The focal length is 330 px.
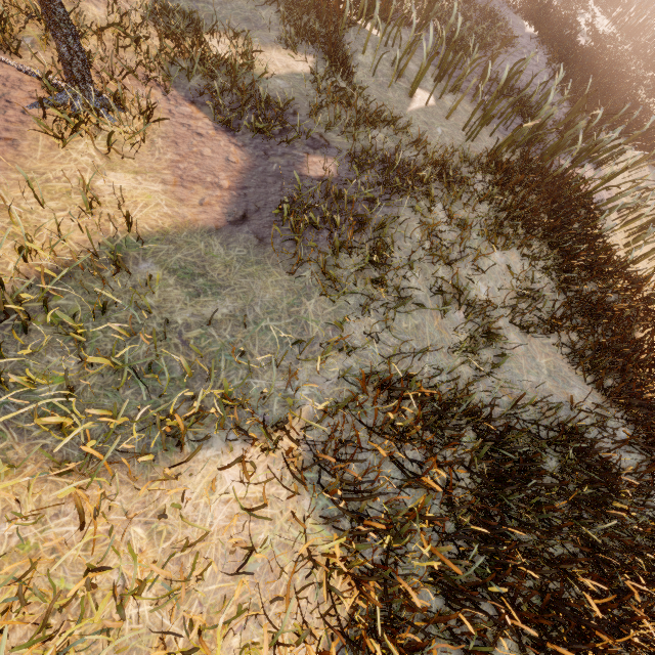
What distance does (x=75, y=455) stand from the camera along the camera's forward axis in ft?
7.57

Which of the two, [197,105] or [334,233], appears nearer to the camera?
[334,233]

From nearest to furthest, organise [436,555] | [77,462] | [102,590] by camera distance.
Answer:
[102,590] < [77,462] < [436,555]

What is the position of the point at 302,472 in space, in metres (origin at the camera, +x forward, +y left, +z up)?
(2.60, 0.20, -1.15)

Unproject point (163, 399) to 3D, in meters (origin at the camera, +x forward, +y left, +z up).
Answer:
(2.68, 1.34, -0.59)

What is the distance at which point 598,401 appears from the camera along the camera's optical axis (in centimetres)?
514

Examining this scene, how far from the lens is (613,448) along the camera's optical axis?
4.56m

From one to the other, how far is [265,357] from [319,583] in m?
1.82

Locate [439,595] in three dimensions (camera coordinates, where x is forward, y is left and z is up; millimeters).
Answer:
(2902, -993, -2372)

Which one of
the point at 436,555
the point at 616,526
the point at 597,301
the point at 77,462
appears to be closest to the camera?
the point at 77,462

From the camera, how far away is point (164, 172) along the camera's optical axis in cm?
415

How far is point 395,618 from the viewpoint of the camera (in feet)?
8.01

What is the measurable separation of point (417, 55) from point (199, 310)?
9203 mm

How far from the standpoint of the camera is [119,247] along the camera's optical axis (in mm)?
3363

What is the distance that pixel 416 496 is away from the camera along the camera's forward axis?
3.22 m

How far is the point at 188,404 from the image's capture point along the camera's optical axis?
107 inches

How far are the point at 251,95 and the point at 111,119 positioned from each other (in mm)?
2210

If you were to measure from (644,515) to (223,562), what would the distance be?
5.07m

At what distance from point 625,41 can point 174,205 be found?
25.3 metres

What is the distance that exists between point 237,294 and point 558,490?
15.4ft

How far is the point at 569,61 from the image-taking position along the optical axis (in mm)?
12406

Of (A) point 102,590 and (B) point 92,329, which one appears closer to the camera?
(A) point 102,590
